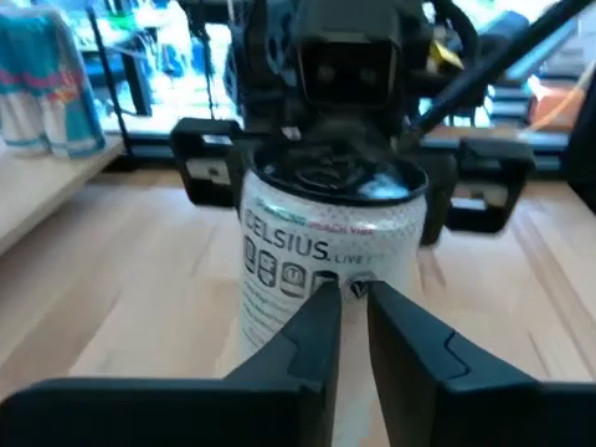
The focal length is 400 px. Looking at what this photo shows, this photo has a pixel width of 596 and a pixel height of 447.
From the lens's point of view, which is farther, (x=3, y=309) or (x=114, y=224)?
(x=114, y=224)

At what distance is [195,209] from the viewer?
41.6cm

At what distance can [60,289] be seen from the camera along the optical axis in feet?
1.053

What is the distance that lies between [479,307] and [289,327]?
10.11 inches

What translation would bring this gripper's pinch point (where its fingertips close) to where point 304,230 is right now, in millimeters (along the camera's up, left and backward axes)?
(18, 12, -1)

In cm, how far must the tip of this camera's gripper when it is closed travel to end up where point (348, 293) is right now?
0.8

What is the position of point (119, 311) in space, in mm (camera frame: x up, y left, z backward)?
(-65, 131, -300)

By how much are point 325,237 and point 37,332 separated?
10.57 inches

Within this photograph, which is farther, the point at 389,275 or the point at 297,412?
the point at 389,275

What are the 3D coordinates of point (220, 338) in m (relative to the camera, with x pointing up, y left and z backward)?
(-0.079, 0.053, -0.276)

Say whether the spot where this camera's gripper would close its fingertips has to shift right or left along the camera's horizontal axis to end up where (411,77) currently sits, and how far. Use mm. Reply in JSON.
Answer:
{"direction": "right", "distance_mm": 40}

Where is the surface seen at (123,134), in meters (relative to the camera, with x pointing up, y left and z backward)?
(0.101, 0.198, -0.464)

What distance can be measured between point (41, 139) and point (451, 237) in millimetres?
419

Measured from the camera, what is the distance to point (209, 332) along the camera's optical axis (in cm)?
28.1

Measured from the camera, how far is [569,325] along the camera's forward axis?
273mm

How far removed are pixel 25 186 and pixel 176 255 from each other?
0.157 meters

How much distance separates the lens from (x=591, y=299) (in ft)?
0.960

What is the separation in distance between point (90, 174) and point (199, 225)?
0.125 metres

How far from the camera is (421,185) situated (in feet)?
0.418

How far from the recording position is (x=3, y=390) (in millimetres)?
247

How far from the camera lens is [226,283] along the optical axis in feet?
1.056

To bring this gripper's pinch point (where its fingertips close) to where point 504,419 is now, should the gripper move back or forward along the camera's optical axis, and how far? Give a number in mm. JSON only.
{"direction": "back", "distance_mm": 69}

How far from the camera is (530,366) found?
247 mm

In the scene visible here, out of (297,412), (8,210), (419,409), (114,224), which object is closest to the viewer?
(297,412)

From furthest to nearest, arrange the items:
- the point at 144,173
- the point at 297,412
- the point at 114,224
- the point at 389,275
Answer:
the point at 144,173
the point at 114,224
the point at 389,275
the point at 297,412

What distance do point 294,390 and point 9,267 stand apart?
397 millimetres

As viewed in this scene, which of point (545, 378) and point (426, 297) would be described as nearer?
point (545, 378)
